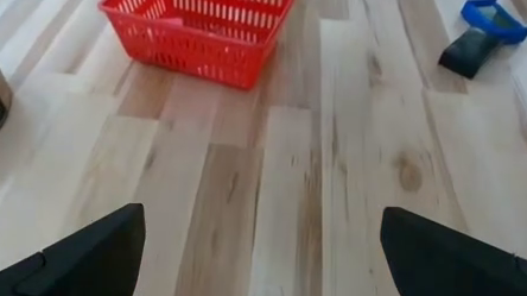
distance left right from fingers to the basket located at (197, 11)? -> 4.4 centimeters to the left
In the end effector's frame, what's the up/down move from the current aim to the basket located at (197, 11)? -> 6.7 centimeters up
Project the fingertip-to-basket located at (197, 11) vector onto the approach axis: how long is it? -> 33.7 centimeters
